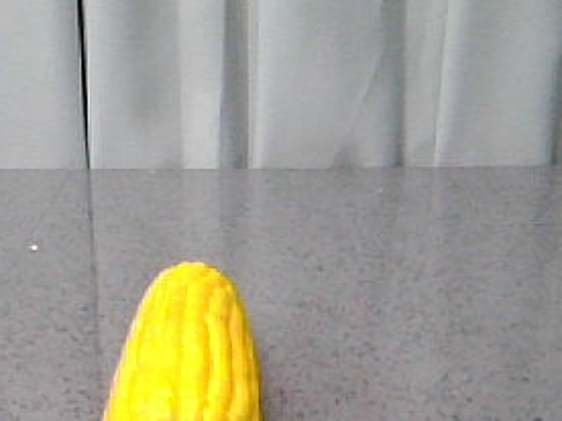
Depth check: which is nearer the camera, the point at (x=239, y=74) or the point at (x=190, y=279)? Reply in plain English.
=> For the point at (x=239, y=74) versus the point at (x=190, y=279), closer to the camera is the point at (x=190, y=279).
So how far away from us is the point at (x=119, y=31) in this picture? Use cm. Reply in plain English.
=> The camera is separated from the point at (x=119, y=31) by 74.7 centimeters.
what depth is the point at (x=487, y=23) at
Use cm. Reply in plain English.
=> As far as I can tell, the point at (x=487, y=23) is 76.1 centimeters from the camera.
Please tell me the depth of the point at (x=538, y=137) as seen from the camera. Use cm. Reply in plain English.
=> The distance between the camera and the point at (x=538, y=137) comes out to 79.2 centimeters.
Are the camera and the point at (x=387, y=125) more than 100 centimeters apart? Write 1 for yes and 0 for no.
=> 0
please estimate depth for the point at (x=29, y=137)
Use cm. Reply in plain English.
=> The scene depth at the point at (x=29, y=137) is 76.8 centimeters.
